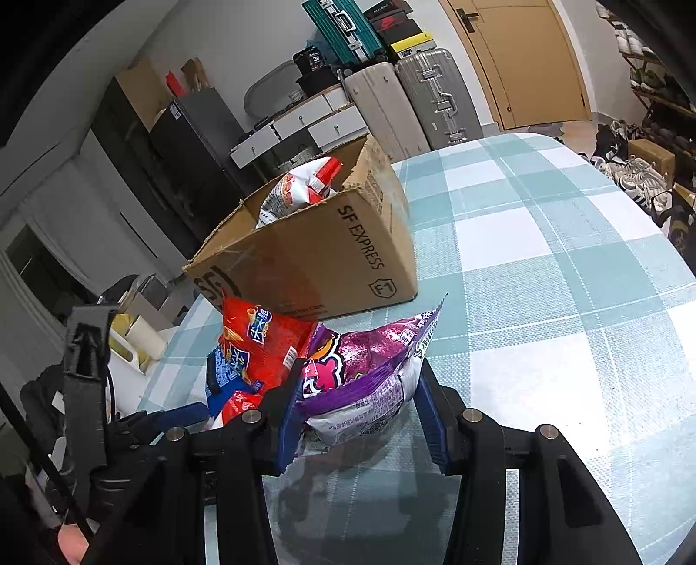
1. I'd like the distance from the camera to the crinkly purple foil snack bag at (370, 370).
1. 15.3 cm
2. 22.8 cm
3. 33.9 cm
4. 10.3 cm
4
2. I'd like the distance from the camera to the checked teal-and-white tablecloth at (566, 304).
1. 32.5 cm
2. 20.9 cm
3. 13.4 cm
3
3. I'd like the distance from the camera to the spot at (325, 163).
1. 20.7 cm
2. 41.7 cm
1
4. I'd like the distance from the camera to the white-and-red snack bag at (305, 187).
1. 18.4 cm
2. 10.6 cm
1
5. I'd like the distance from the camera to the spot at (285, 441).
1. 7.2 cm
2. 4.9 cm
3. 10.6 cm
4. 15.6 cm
1
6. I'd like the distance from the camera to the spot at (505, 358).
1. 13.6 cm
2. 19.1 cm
1
